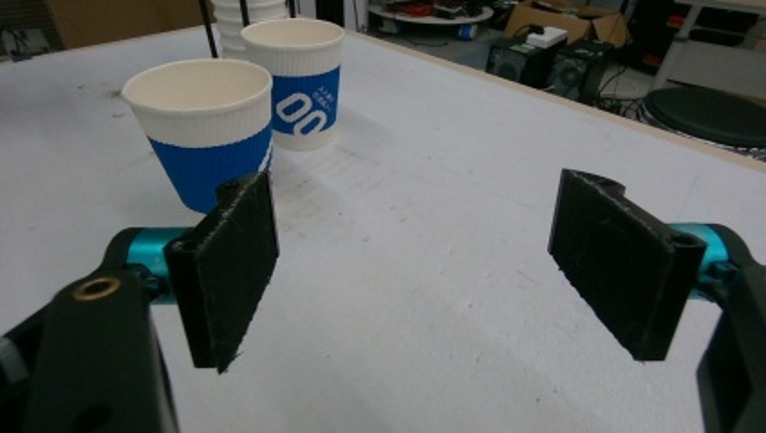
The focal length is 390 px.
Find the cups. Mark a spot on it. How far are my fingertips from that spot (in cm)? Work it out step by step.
Where the fingertips would meet: at (414, 238), depth ≈ 11.2 cm
Cups: at (203, 136), depth ≈ 21.3 cm
Forward = object depth - fingertip depth = 21.3 - 11.2 = 10.1 cm
Right of the fingertips ≈ -10.7 cm
Down from the fingertips ≈ -5.0 cm
Straight-line distance = √(forward² + right² + down²) = √(10.1² + (-10.7)² + (-5.0)²) = 15.5 cm
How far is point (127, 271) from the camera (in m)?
0.070
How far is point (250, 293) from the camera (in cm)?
9.2
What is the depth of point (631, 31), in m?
2.369
